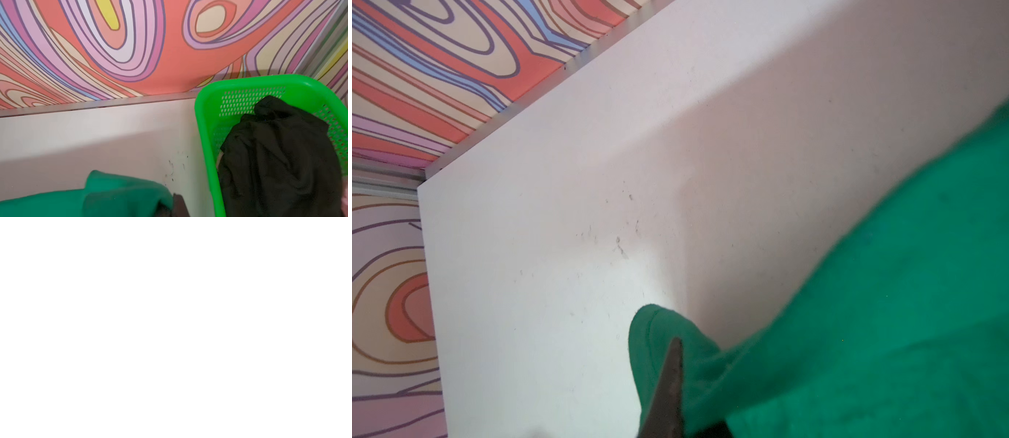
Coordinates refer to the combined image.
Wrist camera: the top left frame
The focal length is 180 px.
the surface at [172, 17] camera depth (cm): 35.3
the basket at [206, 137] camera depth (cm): 30.9
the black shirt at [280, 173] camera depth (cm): 27.0
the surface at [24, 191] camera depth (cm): 36.1
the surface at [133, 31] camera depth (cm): 36.8
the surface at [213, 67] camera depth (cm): 46.0
